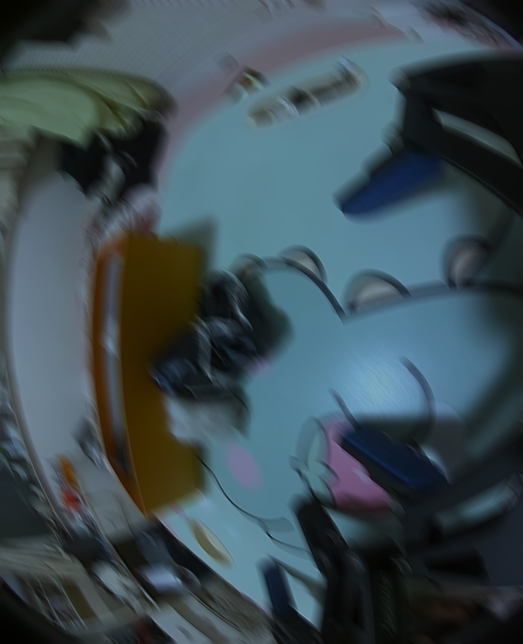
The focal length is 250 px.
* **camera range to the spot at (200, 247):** 0.184m
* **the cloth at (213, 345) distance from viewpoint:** 0.139m
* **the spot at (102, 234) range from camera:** 0.805m
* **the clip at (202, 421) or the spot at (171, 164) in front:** The clip at (202, 421)
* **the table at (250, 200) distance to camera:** 0.154m
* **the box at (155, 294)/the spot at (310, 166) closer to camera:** The spot at (310, 166)
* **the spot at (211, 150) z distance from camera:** 0.183m
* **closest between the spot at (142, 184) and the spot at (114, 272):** The spot at (114, 272)
